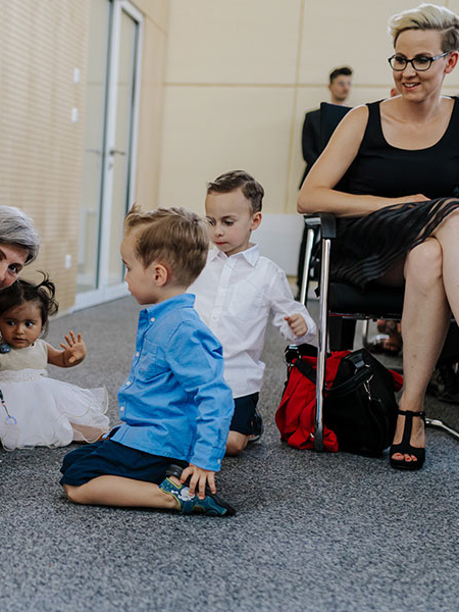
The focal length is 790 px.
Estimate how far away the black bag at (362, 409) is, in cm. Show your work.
Edge pixels: (362, 348), (362, 456)
Actual span ≈ 28.5 cm
Apparent span = 456 - 348 = 108 px
Depth = focal length · actual span / apparent span = 790 · 28.5 / 108 = 208.5 cm
